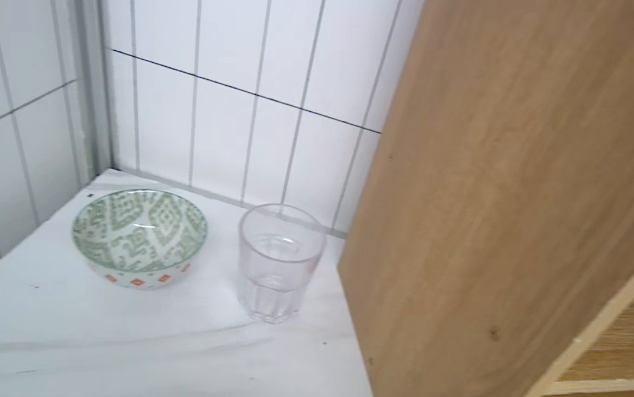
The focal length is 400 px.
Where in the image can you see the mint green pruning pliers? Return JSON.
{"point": null}
Camera distance of the patterned ceramic bowl, in centimeters? A rough figure will do. Return JSON.
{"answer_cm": 42}
